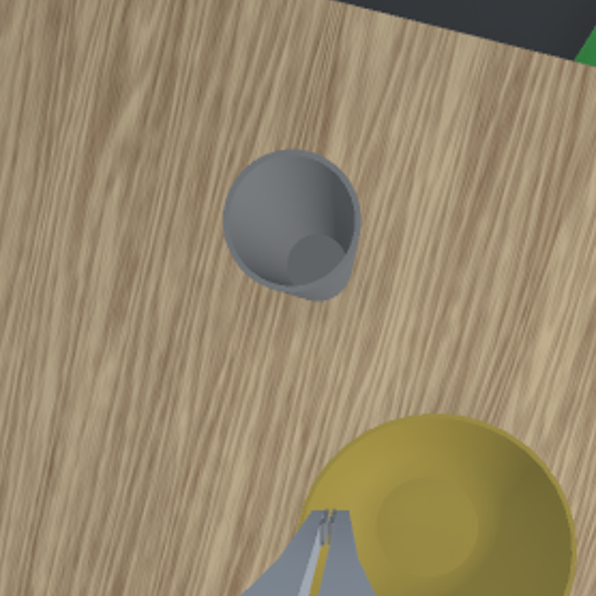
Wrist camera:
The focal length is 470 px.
Relative to the camera, the cup located at x=294, y=224 sits at a depth of thirteen inches.
Looking through the camera, the bowl located at x=451, y=519 is about eleven inches away.
The vector from the bowl located at x=451, y=519 to the cup located at x=294, y=224 has a length of nine inches.
Looking through the camera, pixel x=230, y=153 is about fourteen inches away.
Along the camera's viewing axis, pixel x=48, y=487 is fourteen inches out.
With pixel x=530, y=374 set to zero depth, pixel x=376, y=125 sits at two inches.
Comparing how far pixel x=101, y=80 and pixel x=290, y=288 are from the camera, the farther is pixel x=101, y=80.
Along the camera's viewing axis, pixel x=292, y=226 is thirteen inches out.
